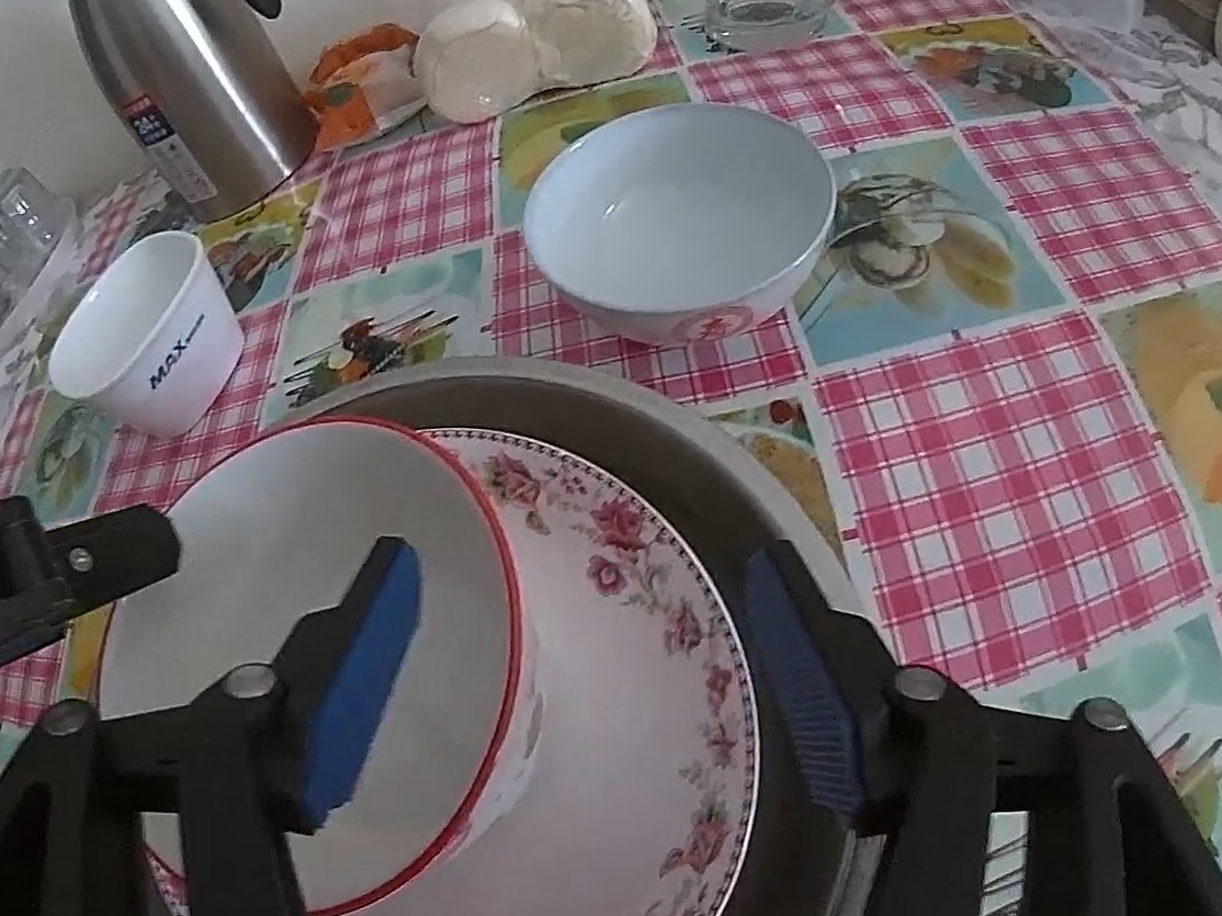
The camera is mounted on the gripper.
Which side of the frame should the arm head for if it wants to avoid the steel thermos jug: left or right?
Answer: right
Where would you grab the steel thermos jug, its right or left side, to pull it in toward the middle of the image?
Answer: right
